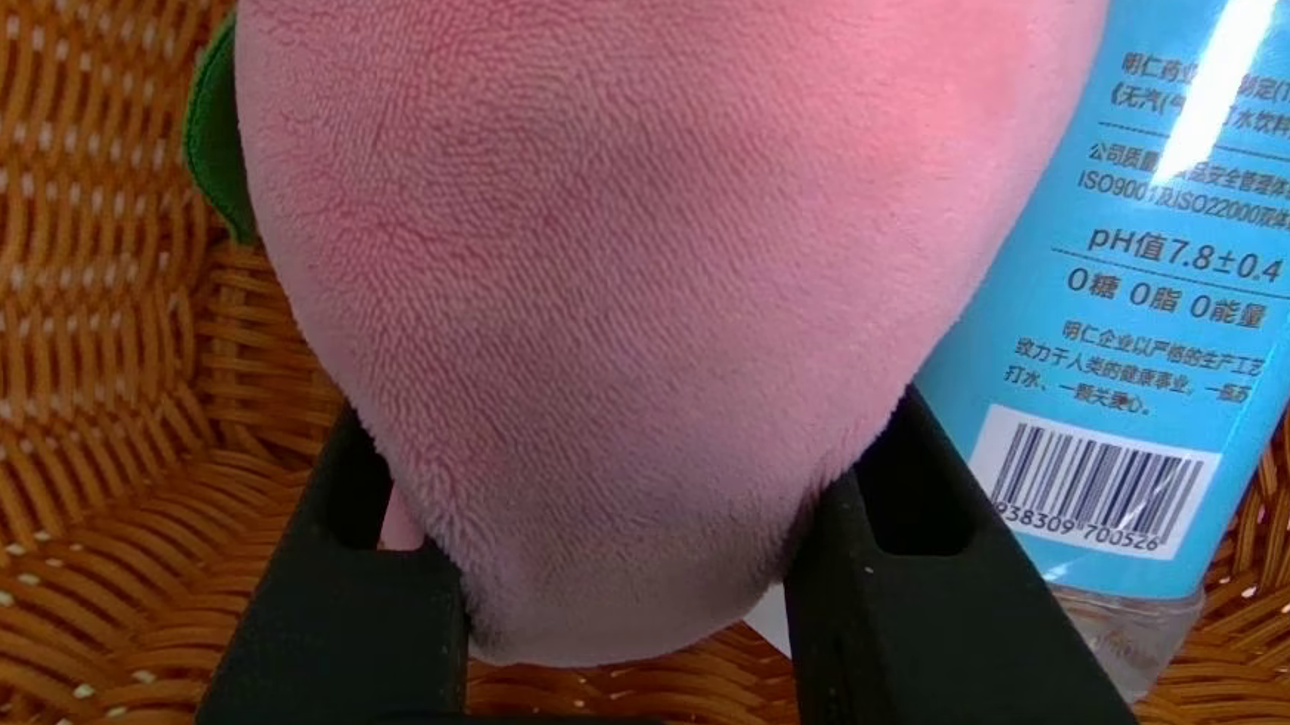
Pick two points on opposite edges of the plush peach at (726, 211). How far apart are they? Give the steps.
Physical span ~ 6.2 cm
Edges: (256, 211), (1018, 211)
Apparent span = 1018 - 256 = 762 px
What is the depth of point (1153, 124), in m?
0.121
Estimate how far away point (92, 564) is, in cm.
15.5
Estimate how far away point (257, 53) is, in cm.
7.6
